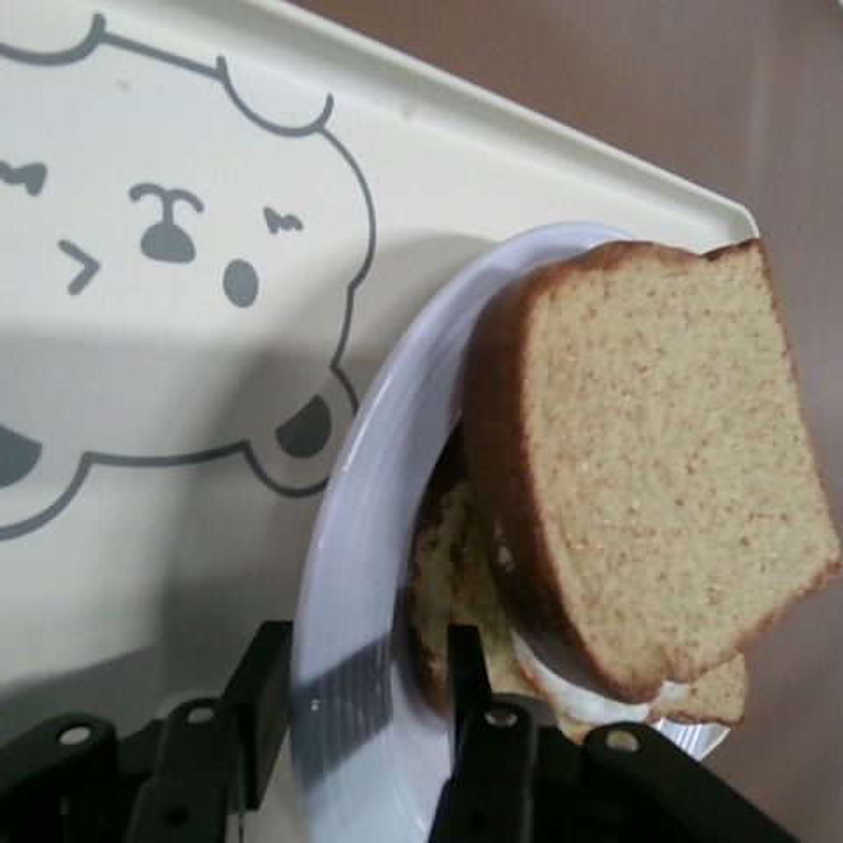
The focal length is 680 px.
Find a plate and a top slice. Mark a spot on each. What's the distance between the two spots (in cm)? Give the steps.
Plate: pixel (369, 750), depth ≈ 15.4 cm
Top slice: pixel (655, 522), depth ≈ 16.8 cm
Gap across the image ≈ 8.6 cm
Depth gap = 16.8 − 15.4 = 1.4 cm
Distance = √(gap across the image² + depth gap²) = √(8.6² + 1.4²) = 8.7 cm
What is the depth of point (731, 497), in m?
0.19
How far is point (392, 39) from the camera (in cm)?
18.6
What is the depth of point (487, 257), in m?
0.17
